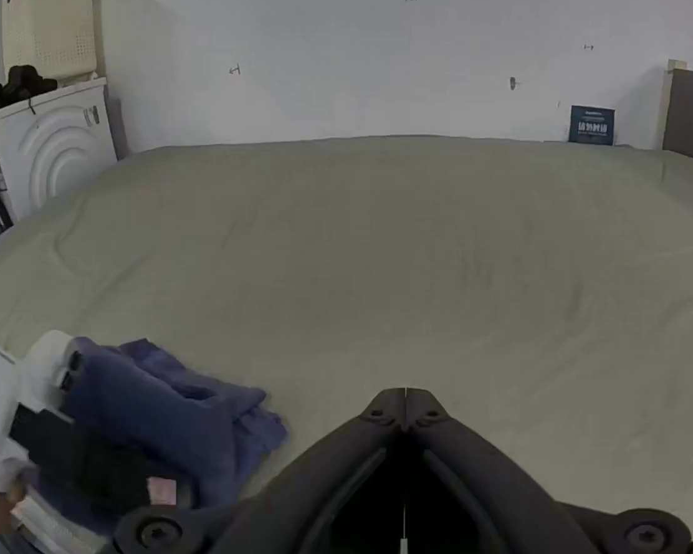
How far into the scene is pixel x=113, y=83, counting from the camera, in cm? 122.0
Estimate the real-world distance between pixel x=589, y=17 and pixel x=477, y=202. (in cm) 91.2
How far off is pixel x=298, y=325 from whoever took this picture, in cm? 35.5
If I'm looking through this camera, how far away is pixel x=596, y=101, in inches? 35.0
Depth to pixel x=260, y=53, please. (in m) 1.057
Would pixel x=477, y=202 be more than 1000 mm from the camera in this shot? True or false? false
